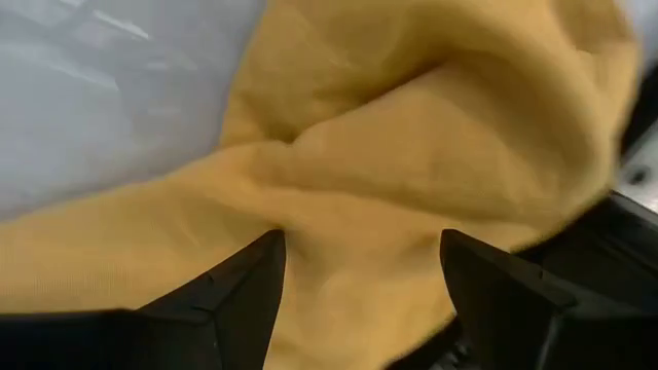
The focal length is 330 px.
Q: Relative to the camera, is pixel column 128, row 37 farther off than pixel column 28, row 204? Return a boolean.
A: False
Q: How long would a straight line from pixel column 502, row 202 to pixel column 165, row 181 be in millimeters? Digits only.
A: 119
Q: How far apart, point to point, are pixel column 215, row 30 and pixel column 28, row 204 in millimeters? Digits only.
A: 96
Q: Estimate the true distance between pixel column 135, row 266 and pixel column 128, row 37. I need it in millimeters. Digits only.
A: 80
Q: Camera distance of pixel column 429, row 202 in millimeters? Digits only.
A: 120
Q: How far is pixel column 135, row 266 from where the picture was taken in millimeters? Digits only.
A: 124
